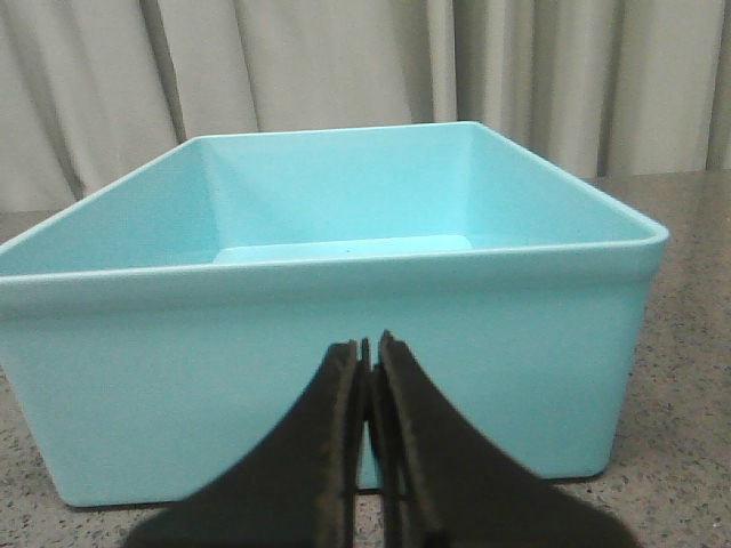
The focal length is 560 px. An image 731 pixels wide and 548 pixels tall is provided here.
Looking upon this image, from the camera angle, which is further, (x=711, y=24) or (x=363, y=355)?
(x=711, y=24)

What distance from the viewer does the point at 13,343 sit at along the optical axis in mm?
190

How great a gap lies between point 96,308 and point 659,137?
0.69 m

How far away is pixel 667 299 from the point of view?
37.0cm

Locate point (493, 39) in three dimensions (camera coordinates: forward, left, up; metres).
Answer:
(0.645, -0.146, 0.240)

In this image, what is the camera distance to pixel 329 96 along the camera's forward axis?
66.3 centimetres

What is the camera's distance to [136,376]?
19.6 cm

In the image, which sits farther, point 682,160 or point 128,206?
point 682,160

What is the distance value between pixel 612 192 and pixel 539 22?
0.22m

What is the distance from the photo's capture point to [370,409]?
11.5 centimetres

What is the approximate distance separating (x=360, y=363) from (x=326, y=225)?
0.39 metres

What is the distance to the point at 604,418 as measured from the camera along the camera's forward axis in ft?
0.69

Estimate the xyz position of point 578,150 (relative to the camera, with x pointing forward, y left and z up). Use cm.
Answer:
(69.3, -26.1, 12.1)

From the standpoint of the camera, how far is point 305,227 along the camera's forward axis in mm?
499

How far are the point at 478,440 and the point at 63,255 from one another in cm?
22.8

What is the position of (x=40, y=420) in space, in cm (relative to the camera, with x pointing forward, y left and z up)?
(20.3, 11.7, -6.2)

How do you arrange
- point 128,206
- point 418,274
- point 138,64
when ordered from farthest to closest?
point 138,64, point 128,206, point 418,274

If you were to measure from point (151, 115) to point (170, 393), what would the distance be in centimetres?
51.9

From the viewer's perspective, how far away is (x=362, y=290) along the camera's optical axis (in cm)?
18.5

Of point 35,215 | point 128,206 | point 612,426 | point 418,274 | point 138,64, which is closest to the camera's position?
point 418,274

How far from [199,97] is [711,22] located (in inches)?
22.84

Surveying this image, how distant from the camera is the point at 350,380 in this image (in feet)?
0.33
